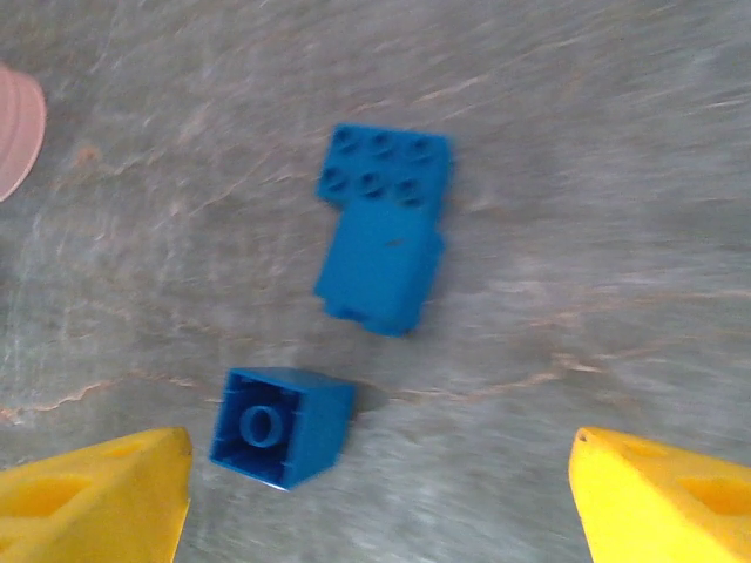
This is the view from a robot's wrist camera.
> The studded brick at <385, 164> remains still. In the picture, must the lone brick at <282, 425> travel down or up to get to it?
Up.
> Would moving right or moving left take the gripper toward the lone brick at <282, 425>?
Left.
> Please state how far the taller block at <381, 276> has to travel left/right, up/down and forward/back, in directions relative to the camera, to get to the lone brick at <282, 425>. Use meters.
Left: 0.033 m, down: 0.049 m, back: 0.005 m.
